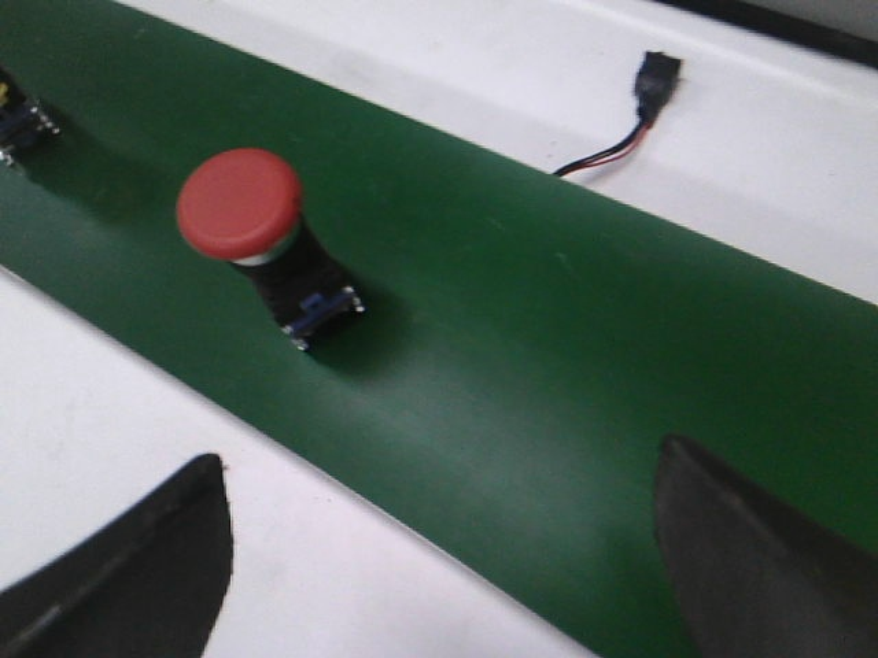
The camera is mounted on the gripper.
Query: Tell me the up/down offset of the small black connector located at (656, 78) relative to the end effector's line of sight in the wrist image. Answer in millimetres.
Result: up 61 mm
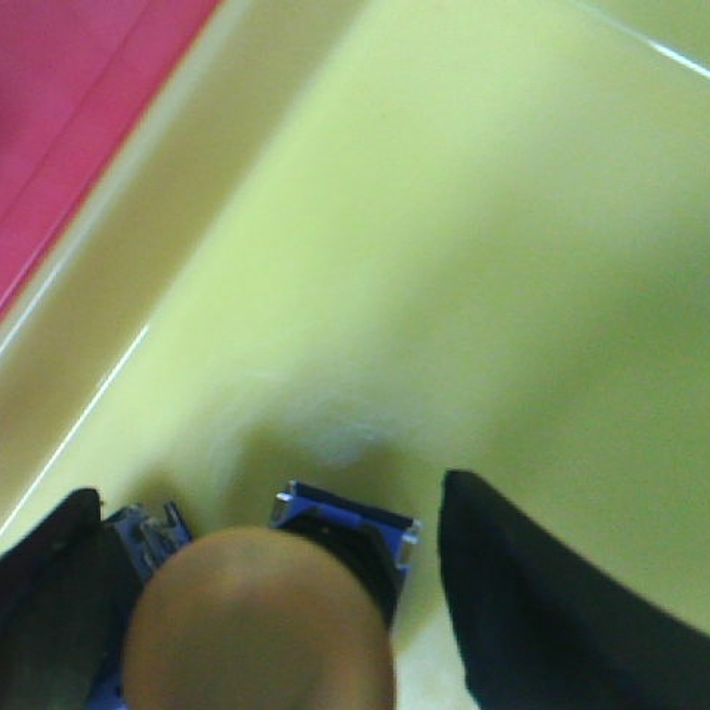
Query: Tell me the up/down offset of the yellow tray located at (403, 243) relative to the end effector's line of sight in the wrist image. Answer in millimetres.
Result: up 31 mm
